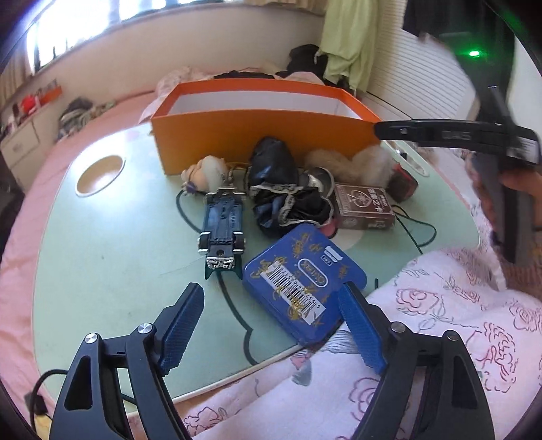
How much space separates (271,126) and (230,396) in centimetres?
20.2

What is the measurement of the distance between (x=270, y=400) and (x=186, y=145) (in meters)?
0.202

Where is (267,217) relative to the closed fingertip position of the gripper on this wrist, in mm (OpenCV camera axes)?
(-3, -44, 19)

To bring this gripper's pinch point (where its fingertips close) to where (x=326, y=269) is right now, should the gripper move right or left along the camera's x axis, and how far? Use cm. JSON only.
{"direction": "right", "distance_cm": 3.4}

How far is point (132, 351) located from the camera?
53mm

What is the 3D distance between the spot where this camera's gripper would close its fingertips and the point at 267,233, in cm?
4.3

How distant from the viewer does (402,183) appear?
0.627 feet

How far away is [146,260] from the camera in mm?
137

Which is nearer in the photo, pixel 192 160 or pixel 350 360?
pixel 350 360

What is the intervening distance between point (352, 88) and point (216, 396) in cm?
120.4

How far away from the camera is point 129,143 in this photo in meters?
0.229

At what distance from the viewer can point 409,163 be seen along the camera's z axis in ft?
0.954

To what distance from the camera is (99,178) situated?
18.8cm

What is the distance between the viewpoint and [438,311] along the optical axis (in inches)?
3.41

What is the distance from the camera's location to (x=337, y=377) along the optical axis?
79mm

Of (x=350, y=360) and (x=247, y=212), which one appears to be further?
(x=247, y=212)

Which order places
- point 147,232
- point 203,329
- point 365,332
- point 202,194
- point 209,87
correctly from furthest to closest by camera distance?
1. point 209,87
2. point 202,194
3. point 147,232
4. point 203,329
5. point 365,332

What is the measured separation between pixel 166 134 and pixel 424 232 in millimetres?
276

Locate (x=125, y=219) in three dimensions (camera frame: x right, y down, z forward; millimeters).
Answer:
(-131, -10, 156)

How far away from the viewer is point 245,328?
0.120m

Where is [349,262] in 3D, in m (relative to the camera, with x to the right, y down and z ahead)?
(0.052, 0.021, 0.130)

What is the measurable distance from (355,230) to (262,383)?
142 mm

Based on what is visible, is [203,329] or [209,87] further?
[209,87]

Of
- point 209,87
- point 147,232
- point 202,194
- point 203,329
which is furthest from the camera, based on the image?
point 209,87

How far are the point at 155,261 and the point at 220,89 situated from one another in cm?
23.5

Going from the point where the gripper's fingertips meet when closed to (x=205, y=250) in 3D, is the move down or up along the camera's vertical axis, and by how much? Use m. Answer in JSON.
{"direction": "up", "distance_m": 0.022}

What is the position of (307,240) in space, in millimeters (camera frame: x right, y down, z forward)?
(24, 7, 136)
